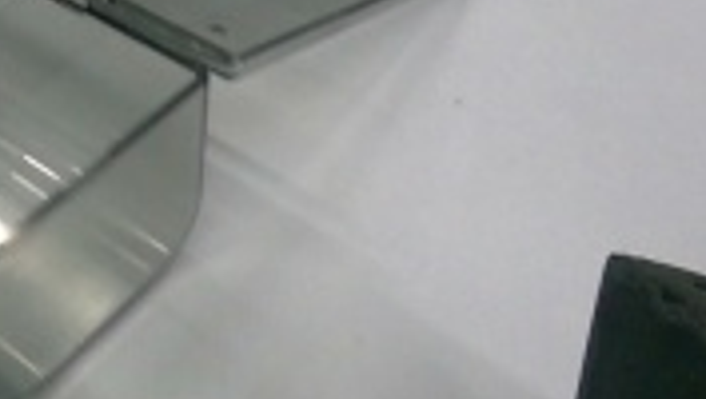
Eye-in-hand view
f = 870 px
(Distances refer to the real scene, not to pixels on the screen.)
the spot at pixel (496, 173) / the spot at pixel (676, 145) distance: 0.044m
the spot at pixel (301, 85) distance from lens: 0.218m
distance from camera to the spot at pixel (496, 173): 0.208m
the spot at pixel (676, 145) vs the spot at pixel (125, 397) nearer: the spot at pixel (125, 397)
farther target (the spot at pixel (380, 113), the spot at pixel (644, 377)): the spot at pixel (380, 113)
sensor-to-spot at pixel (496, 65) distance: 0.232m
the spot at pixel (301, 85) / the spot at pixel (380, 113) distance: 0.021m
